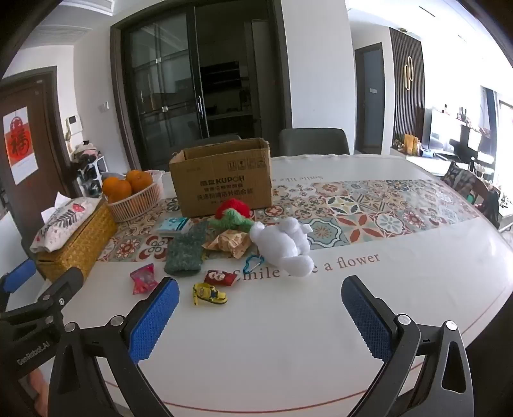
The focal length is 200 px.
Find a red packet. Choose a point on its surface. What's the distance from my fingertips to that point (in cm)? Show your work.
Where the fingertips would meet: pixel (261, 275), depth ~ 12.9 cm
Red packet: pixel (220, 277), depth ~ 30.3 cm
Forward = object depth - fingertip depth = 30.3 - 12.9 = 17.4 cm
Right of the fingertips ~ -6.3 cm
Down from the fingertips ~ 5.4 cm
Distance = sqrt(forward**2 + right**2 + down**2) = sqrt(17.4**2 + (-6.3)**2 + 5.4**2) = 19.3 cm
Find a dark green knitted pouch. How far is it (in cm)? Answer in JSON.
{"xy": [185, 251], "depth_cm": 35.4}
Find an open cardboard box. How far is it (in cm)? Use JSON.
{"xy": [224, 177], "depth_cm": 43.5}
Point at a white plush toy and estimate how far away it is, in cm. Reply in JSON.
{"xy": [283, 245], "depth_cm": 31.3}
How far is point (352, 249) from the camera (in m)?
0.352
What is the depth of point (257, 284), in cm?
31.1
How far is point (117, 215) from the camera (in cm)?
49.0
